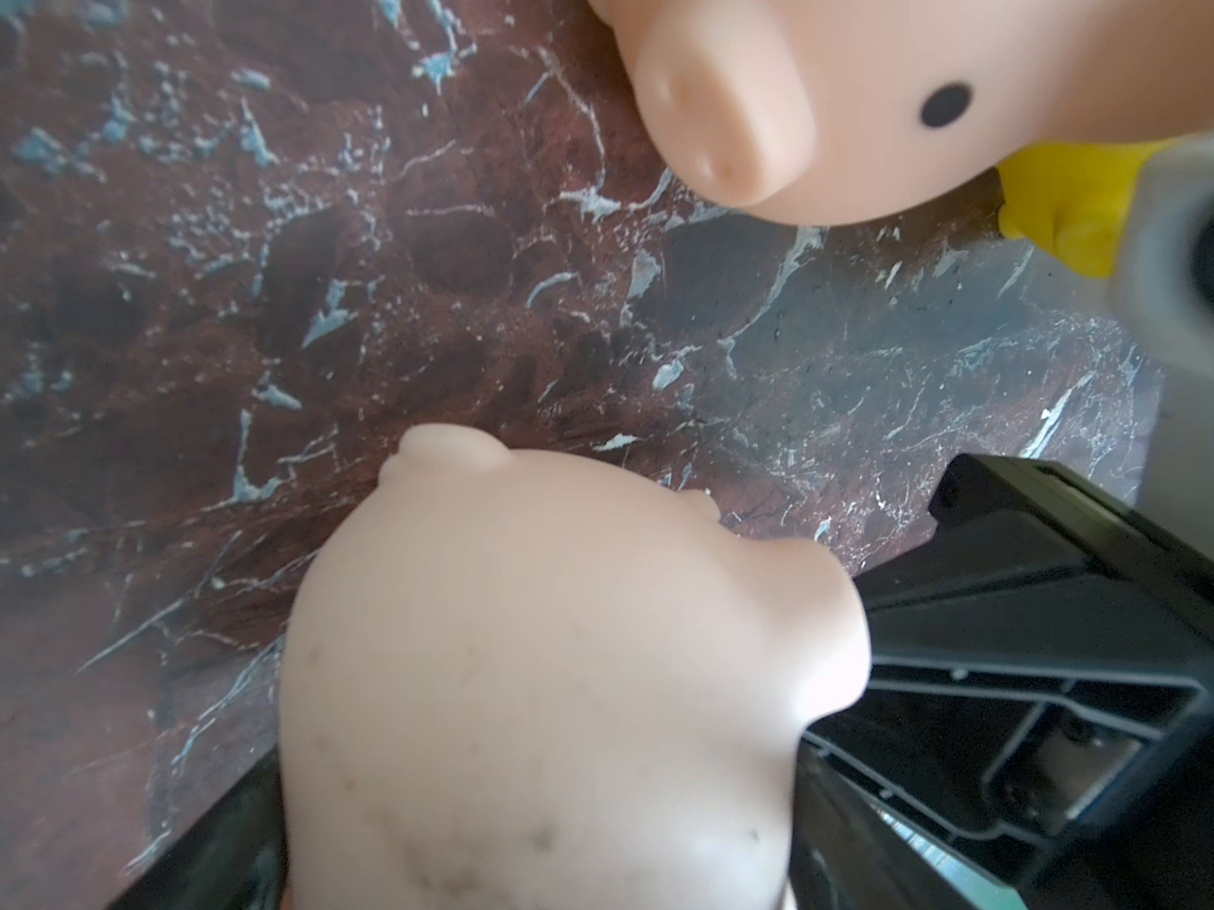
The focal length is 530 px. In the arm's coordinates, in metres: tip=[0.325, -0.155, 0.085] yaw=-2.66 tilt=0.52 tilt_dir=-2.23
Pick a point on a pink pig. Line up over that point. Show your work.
Pink pig: pixel (538, 692)
Spot straight below the gripper: (532, 765)
Gap right in the picture ~ -0.007 m
Gap up in the picture ~ 0.027 m
Picture right, in the arm's axes = (cos(yaw), sin(yaw)) = (cos(-2.66), sin(-2.66)) = (-0.886, -0.463)
Picture up, in the arm's axes = (-sin(yaw), cos(yaw)) = (0.463, -0.886)
Move = gap right * picture right + gap up * picture up = -0.007 * (-0.886, -0.463) + 0.027 * (0.463, -0.886) = (0.019, -0.021) m
New position = tip + move = (0.325, -0.155) + (0.019, -0.021) = (0.344, -0.176) m
Distance to move = sqrt(0.019**2 + (-0.021)**2) = 0.028 m
Already lined up (within 0.02 m)? 0.028 >= 0.02, so no
